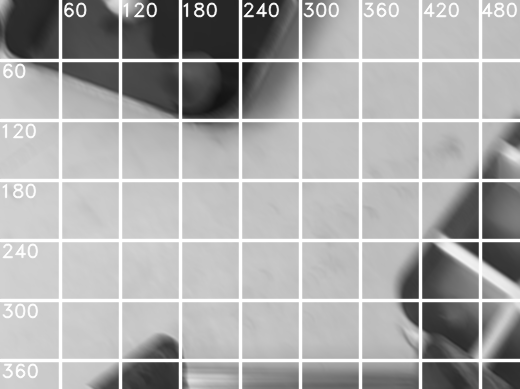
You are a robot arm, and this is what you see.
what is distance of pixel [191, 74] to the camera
39.0 cm
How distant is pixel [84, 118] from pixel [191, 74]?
7.7 cm
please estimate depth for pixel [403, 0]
40.1 cm
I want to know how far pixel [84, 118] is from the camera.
42.5 cm
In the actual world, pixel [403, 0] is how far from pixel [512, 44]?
6.6 cm
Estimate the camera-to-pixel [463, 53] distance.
38.1 cm
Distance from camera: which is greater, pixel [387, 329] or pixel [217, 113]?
pixel [217, 113]
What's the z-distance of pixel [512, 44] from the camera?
37.5 cm
